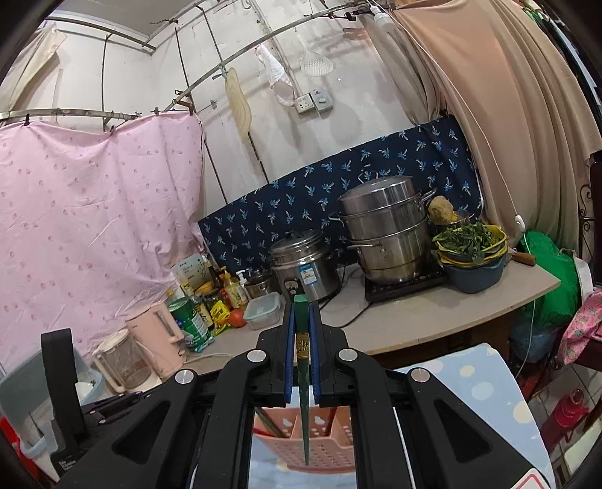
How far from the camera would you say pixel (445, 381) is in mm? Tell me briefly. The distance from the camera to pixel (445, 381) is 364 mm.
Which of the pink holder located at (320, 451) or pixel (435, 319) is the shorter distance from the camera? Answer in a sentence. Looking at the pink holder located at (320, 451) and pixel (435, 319), what sits nearer the lens is the pink holder located at (320, 451).
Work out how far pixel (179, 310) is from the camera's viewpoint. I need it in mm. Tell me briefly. The image puts pixel (179, 310) at a depth of 779 mm.
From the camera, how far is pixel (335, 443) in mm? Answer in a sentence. From where the picture was taken, pixel (335, 443) is about 234 mm away.
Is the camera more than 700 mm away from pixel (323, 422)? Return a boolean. False
